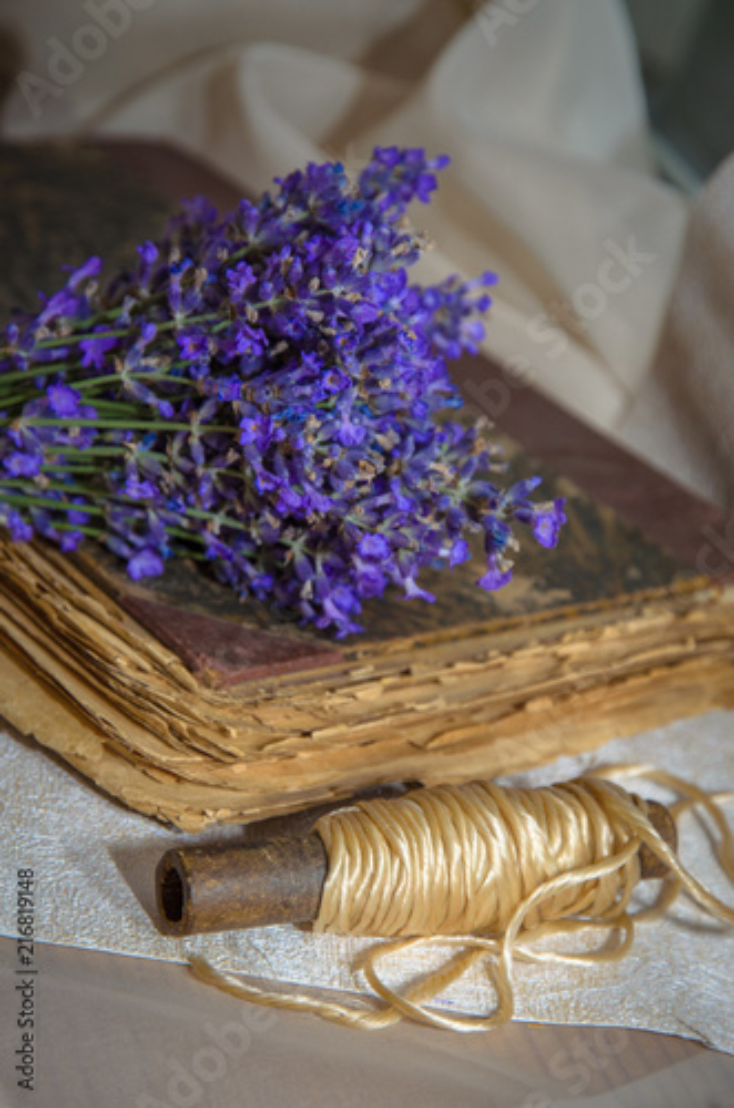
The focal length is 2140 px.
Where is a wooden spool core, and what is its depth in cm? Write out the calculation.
Position in the image: (280, 880)
Opposite edges: (156, 894), (675, 836)
Span in pixels = √((675 − 156)² + (894 − 836)²) = 522 px
True span ≈ 10.0 cm
Depth = focal length × true span ÷ span in pixels = 2140 × 10.0 ÷ 522 = 41.0 cm
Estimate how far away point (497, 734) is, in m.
0.48
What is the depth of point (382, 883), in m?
0.42
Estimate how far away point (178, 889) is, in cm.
41.6
